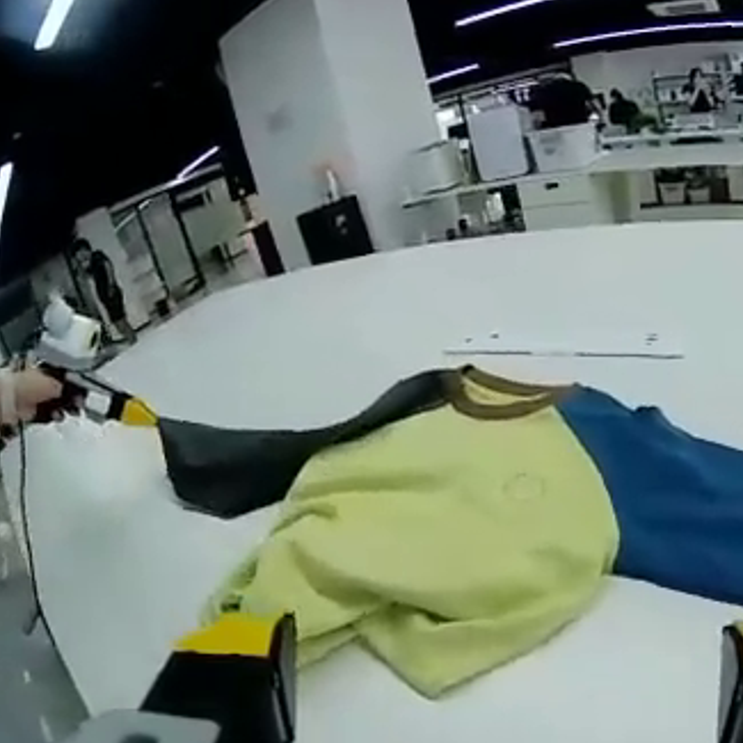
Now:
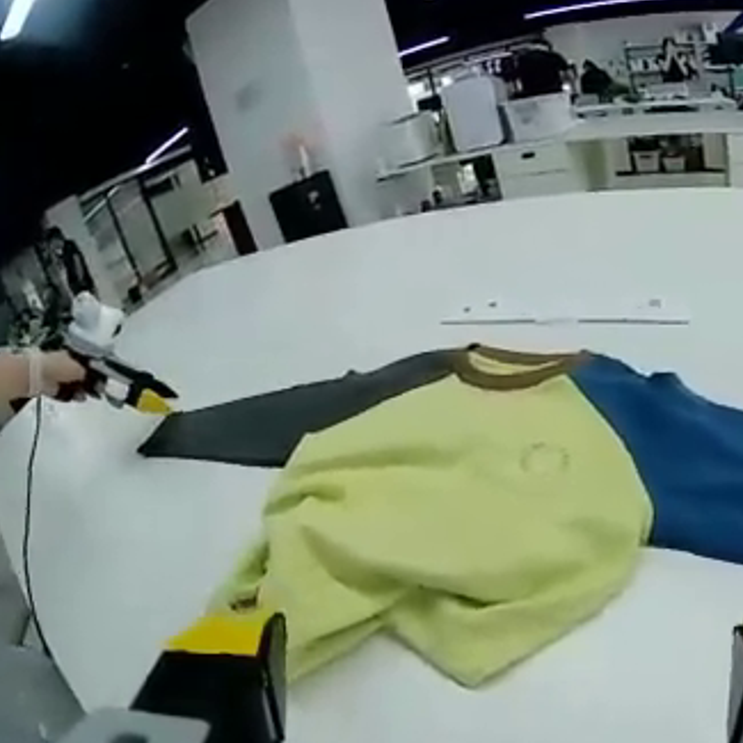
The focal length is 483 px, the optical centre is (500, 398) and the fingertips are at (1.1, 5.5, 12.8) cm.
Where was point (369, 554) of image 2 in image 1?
[352, 569]
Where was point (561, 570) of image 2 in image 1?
[525, 593]
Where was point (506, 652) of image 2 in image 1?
[465, 667]
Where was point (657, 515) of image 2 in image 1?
[623, 545]
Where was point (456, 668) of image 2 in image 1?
[418, 679]
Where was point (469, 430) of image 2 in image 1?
[458, 458]
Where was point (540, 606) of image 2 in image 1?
[501, 626]
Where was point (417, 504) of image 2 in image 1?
[402, 525]
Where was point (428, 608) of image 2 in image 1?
[398, 622]
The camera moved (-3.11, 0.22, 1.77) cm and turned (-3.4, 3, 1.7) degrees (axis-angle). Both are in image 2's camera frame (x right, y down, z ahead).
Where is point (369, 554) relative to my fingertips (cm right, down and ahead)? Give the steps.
Same point in image 1: (352, 569)
Lens distortion: too large to triangulate
Depth ≈ 25.2 cm
Right of the camera ≈ -7.3 cm
Down from the camera ≈ 8.7 cm
Offset = (right, down, depth) − fingertips = (-7.3, 8.7, 25.2) − (1.1, 5.5, 12.8) = (-8.4, 3.2, 12.4) cm
Between the fingers? no
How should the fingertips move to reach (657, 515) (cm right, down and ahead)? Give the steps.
Same point in image 1: (623, 545)
Lens distortion: small
Corrected for the turn = (623, 545) rotated by (3.4, -3, -1.7) degrees = (598, 509)
Shift in x = 598 − 657 = -59 px
Pixels from centre = 598 − 500 = 98 px
Depth = (focal length × move right − pixels from centre × move ahead) / shift = (483 × (-3.11) − 98 × 1.77) / (-59) = (-1502.13 − 173.46) / (-59) = -1675.59 / (-59) = 28.4 cm
Right of the camera ≈ 9.7 cm
Down from the camera ≈ 7.3 cm
Offset = (right, down, depth) − fingertips = (9.7, 7.3, 28.4) − (1.1, 5.5, 12.8) = (8.6, 1.8, 15.6) cm
Between the fingers? no
